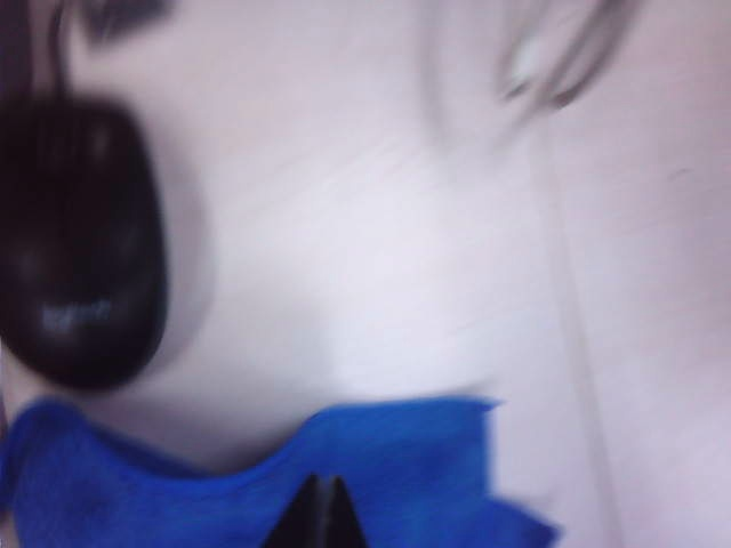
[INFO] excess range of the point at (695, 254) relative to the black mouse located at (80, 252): 14.3 centimetres
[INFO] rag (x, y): (400, 468)
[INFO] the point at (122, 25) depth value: 20.8 centimetres
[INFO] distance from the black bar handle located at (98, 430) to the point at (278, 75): No black bar handle in this image
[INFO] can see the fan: No
